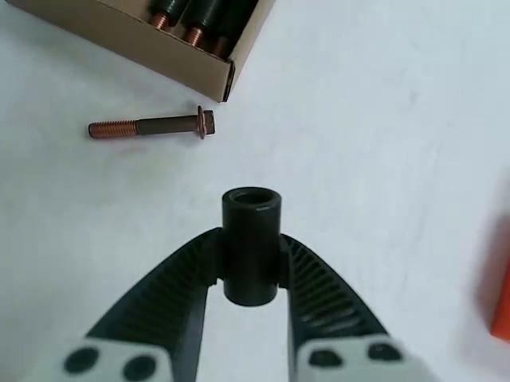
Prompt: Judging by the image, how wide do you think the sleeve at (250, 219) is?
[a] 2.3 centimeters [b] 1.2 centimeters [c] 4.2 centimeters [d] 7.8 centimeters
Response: [a] 2.3 centimeters

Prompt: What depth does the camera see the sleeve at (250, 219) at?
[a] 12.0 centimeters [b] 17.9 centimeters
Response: [a] 12.0 centimeters

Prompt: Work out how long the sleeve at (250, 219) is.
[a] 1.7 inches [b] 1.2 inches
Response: [a] 1.7 inches

